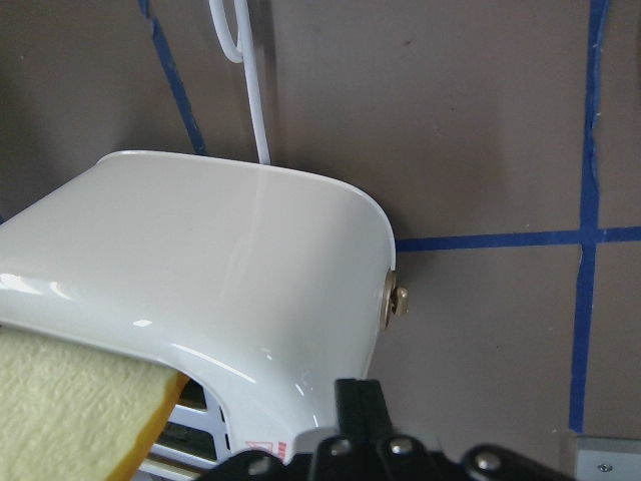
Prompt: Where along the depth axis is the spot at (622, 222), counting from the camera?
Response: Maybe 27.3 cm.

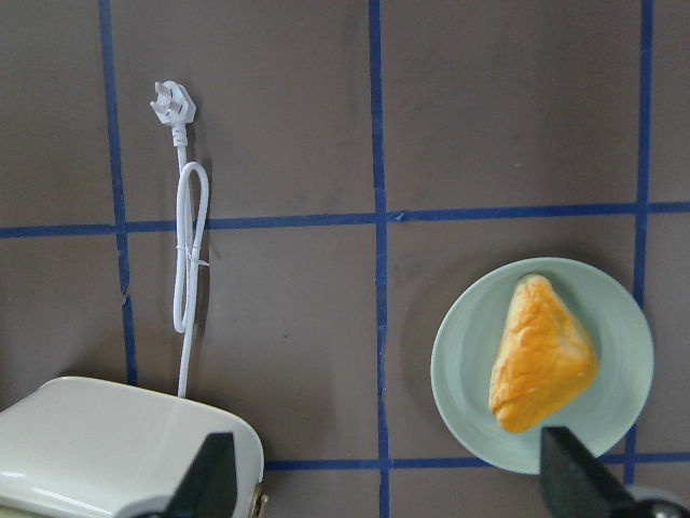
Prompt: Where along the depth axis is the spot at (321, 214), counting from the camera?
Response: Maybe 46.6 cm.

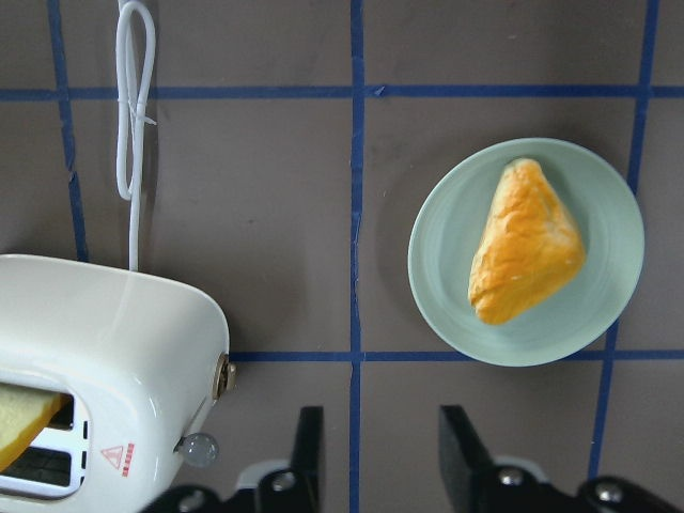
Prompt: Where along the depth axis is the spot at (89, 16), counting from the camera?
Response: Maybe 39.9 cm.

